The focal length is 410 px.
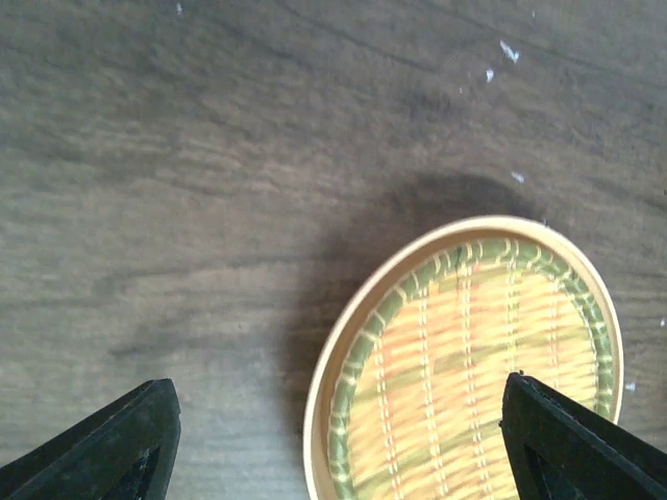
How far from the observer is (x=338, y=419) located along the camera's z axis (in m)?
0.179

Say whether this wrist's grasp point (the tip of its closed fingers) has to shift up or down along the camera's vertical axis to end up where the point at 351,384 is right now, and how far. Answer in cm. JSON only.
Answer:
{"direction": "down", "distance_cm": 2.3}

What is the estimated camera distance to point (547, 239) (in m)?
0.215

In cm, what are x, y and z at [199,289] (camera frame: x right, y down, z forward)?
(-6.2, 1.6, 18.2)

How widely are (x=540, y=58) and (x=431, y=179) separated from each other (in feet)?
0.341

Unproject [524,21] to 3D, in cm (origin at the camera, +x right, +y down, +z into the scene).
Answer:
(10.8, -13.4, 23.2)

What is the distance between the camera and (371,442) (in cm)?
19.3

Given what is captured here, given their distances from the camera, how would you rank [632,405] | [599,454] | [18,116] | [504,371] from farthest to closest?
[632,405] → [504,371] → [18,116] → [599,454]

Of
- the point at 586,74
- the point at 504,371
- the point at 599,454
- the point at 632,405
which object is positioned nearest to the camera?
the point at 599,454

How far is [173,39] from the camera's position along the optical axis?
170 millimetres

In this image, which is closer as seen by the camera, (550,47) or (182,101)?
(182,101)

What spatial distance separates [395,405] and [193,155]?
151 millimetres

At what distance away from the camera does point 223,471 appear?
0.630 ft

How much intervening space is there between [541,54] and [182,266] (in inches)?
9.15

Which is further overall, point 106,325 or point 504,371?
point 504,371

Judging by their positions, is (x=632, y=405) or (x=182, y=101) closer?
(x=182, y=101)

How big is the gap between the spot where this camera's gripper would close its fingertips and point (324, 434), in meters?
0.095

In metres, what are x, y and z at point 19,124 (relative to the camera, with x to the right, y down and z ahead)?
(-0.122, -0.049, 0.154)

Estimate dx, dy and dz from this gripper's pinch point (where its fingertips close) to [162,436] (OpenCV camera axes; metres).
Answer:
(-0.038, 0.004, -0.009)

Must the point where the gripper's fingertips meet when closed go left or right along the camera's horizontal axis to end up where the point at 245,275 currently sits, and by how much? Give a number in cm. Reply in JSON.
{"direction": "left", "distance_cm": 4.3}

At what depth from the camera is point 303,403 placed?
204 mm

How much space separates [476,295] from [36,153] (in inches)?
8.11

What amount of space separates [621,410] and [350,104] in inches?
11.19

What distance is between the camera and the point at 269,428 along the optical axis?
0.651ft

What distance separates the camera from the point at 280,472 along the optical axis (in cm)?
20.2

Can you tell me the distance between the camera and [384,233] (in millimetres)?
212

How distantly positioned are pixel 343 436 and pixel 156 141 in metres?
0.152
